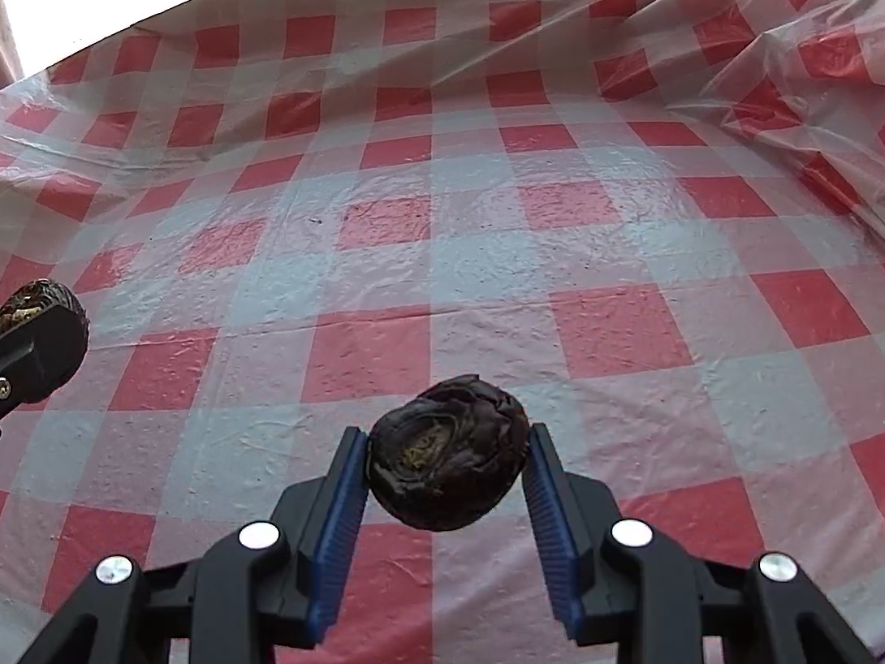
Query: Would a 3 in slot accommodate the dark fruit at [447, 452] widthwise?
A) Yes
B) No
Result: A) Yes
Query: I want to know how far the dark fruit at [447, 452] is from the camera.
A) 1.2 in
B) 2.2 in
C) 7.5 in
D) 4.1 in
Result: D) 4.1 in
